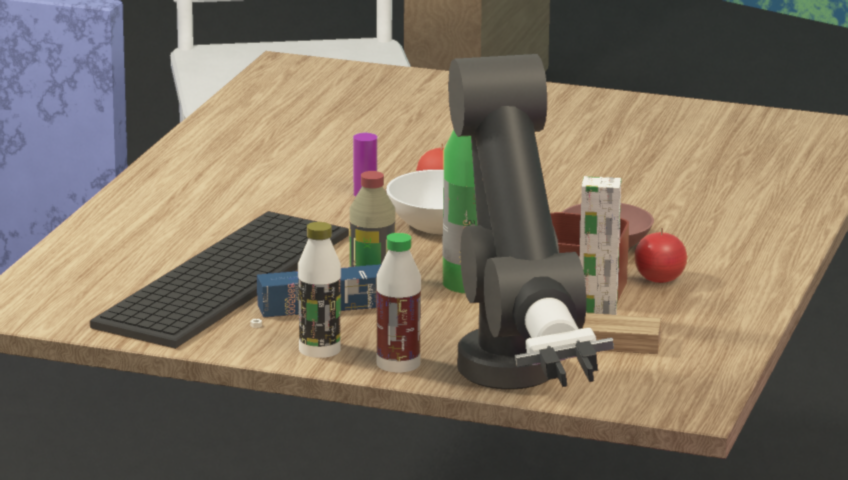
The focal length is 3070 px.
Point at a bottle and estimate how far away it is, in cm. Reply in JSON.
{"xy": [398, 307], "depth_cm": 374.9}
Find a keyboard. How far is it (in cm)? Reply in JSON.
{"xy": [211, 282], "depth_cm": 399.8}
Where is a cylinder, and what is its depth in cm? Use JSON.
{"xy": [364, 157], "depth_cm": 430.5}
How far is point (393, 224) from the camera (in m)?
4.00
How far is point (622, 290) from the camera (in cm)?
402.0
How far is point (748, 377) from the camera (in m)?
3.77
